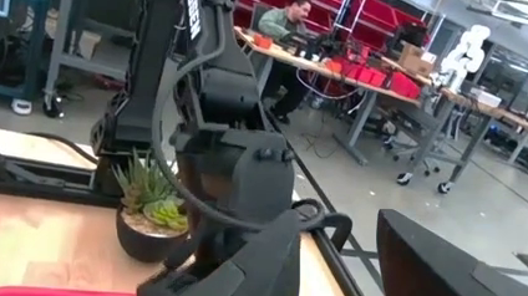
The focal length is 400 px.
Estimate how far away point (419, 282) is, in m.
0.08
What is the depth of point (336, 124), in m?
4.91
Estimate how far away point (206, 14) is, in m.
0.39
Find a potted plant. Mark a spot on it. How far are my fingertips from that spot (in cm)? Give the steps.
Where the fingertips would meet: pixel (337, 225), depth ≈ 10.9 cm
Potted plant: pixel (151, 217), depth ≈ 52.0 cm
Ahead = object depth - fingertip depth = 52.0 - 10.9 = 41.1 cm
Right of the fingertips ≈ -20.0 cm
Down from the fingertips ≈ 5.9 cm
Distance = sqrt(ahead^2 + right^2 + down^2) = sqrt(41.1^2 + (-20.0)^2 + 5.9^2) = 46.1 cm
